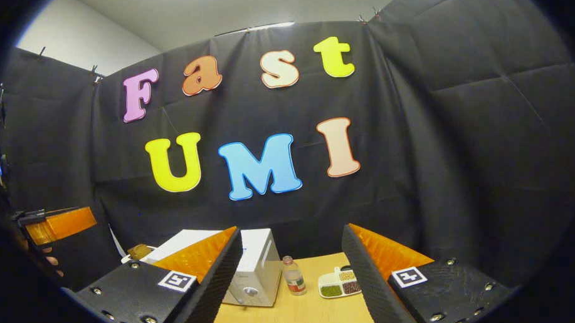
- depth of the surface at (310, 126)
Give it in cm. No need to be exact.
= 88
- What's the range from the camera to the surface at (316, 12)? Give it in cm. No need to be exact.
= 191
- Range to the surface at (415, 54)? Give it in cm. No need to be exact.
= 62
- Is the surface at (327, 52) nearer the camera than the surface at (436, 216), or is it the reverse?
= surface at (436, 216)
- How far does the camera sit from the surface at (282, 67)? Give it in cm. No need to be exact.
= 89
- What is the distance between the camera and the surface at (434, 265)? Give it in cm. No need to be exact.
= 7
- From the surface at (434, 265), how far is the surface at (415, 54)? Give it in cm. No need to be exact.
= 93
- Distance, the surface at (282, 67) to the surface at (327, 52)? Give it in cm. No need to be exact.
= 26
